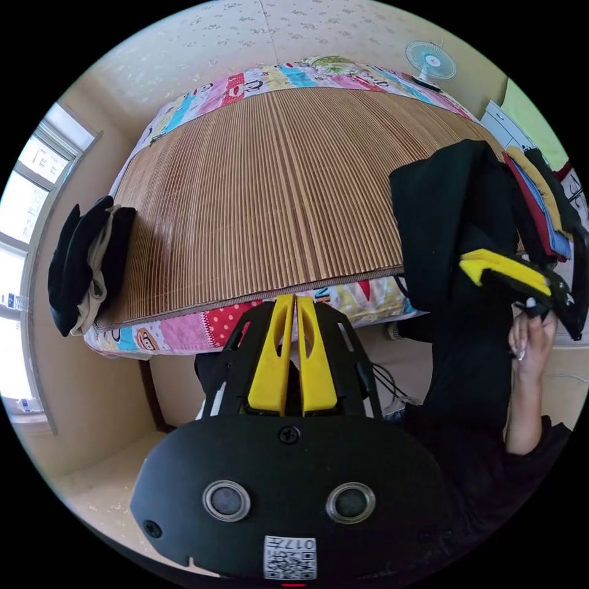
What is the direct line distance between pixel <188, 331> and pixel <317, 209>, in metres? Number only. 0.319
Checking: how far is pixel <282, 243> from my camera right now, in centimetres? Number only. 27.0
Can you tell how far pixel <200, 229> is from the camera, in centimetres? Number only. 29.4
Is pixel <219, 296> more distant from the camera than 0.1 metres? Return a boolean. true
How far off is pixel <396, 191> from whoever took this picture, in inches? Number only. 9.7
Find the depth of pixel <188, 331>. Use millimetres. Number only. 279
